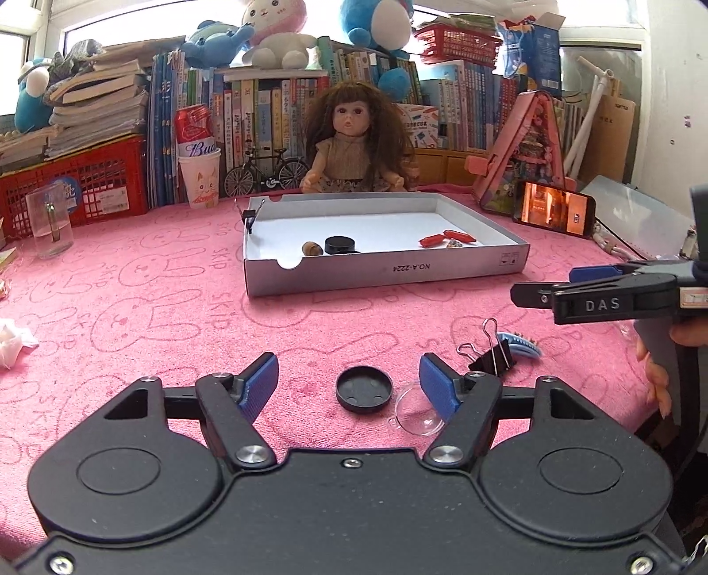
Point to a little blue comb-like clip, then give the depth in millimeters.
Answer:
(525, 347), 213 millimeters

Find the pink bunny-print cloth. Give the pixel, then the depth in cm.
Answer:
[133,310], 24.7 cm

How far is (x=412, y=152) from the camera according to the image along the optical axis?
2.178 ft

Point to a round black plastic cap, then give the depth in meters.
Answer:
(364, 389), 0.187 meters

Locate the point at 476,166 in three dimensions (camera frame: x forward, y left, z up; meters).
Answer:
(0.577, -0.239, 0.215)

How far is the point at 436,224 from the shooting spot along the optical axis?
1.560ft

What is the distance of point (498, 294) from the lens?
0.30 metres

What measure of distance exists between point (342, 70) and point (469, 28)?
0.33m

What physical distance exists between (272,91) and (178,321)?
1.710ft

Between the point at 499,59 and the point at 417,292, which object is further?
the point at 499,59

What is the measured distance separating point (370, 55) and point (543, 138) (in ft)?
1.33

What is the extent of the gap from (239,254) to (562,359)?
339 mm

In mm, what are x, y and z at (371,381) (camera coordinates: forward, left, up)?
(193, -12, -62)

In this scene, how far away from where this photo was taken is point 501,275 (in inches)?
13.41

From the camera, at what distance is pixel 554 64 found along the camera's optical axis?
25.13 inches

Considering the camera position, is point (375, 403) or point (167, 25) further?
point (167, 25)

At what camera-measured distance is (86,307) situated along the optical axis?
243 millimetres

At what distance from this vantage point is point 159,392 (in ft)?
0.27

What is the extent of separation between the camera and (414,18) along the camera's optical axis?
2.211 ft

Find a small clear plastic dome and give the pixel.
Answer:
[418, 414]

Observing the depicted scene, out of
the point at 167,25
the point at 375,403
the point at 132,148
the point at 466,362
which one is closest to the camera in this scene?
the point at 375,403
